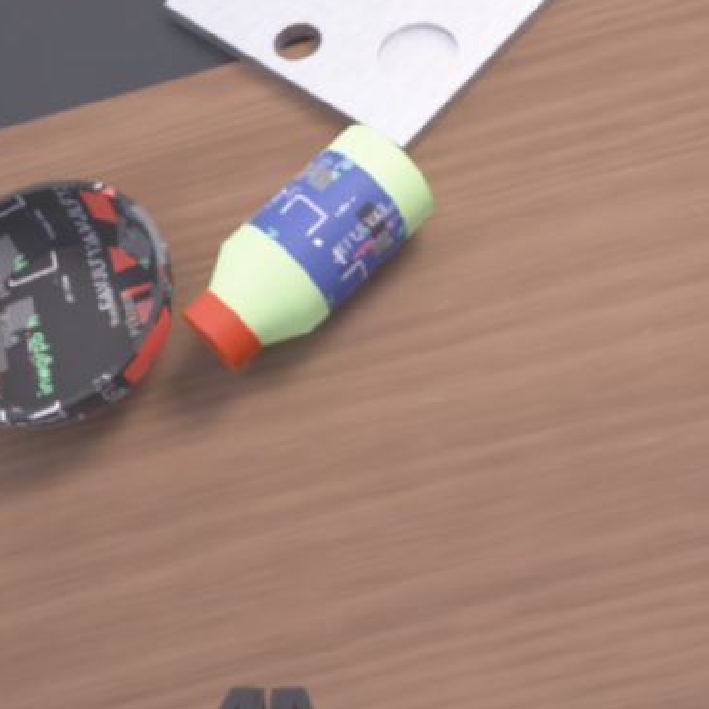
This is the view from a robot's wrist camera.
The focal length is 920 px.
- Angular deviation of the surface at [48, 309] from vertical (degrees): 90°
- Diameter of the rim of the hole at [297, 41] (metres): 0.024 metres
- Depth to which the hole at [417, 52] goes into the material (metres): 0.004 metres
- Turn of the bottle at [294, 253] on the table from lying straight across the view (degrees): 45°
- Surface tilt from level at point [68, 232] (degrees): 58°
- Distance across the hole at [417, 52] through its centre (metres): 0.036 metres
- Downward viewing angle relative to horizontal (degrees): 64°
